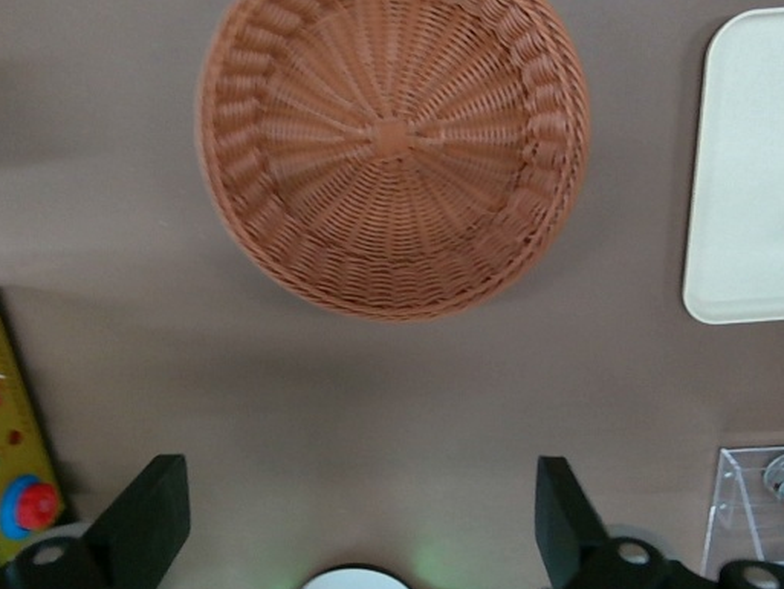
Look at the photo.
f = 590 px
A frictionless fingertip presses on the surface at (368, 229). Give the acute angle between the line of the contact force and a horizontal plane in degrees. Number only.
87
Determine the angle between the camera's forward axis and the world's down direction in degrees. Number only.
24
